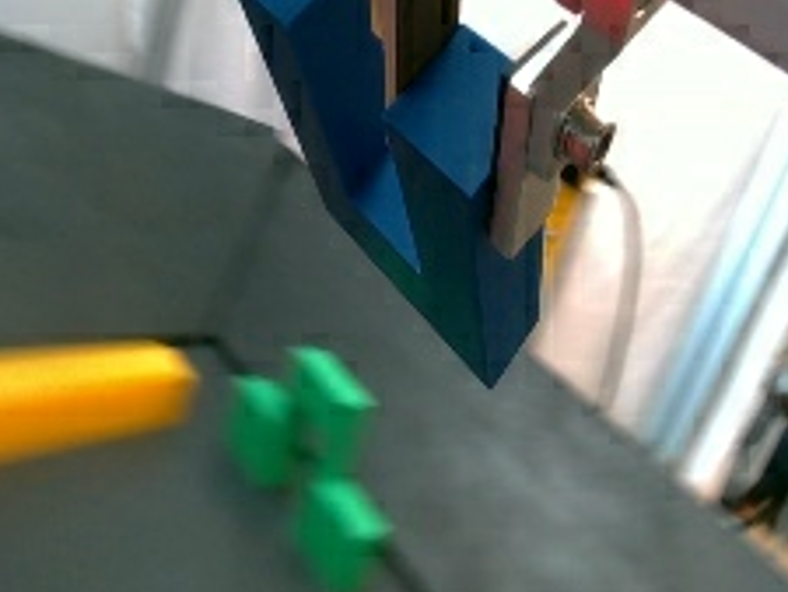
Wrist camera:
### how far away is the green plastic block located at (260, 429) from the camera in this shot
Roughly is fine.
18 inches

